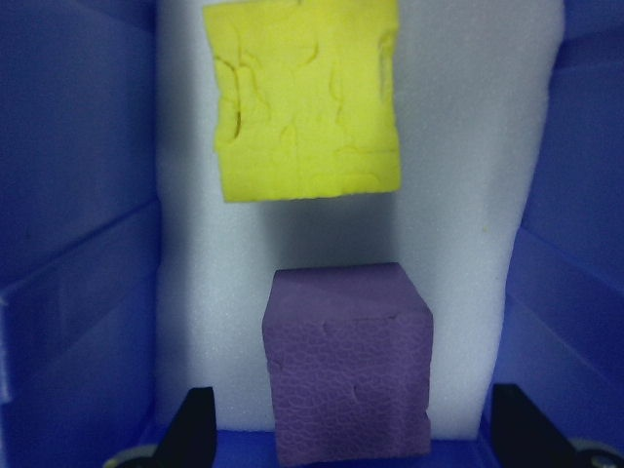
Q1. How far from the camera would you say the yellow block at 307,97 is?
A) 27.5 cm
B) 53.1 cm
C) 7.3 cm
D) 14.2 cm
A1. D

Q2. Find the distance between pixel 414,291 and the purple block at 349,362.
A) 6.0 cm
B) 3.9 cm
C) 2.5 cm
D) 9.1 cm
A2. B

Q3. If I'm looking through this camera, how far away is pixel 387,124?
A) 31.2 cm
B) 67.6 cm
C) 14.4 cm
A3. C

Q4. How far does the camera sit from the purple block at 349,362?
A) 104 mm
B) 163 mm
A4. B

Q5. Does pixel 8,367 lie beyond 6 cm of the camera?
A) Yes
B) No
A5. A

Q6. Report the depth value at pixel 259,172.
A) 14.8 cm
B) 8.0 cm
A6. A

